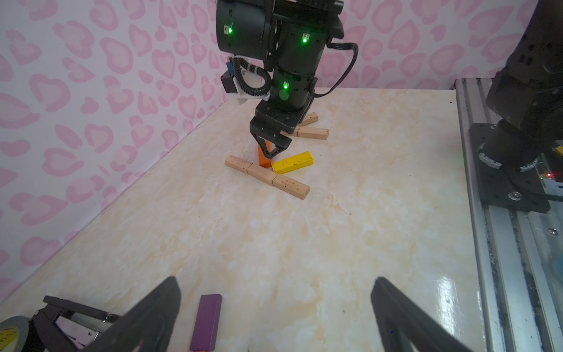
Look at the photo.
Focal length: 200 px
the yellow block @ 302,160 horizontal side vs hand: right
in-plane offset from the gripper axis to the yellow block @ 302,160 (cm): 6.0 right; 8.3 down
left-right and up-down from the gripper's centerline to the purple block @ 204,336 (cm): 9.3 left; 20.6 down
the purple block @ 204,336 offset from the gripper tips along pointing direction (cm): 7.9
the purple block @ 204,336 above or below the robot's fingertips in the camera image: below
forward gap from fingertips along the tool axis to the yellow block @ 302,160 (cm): 34.1
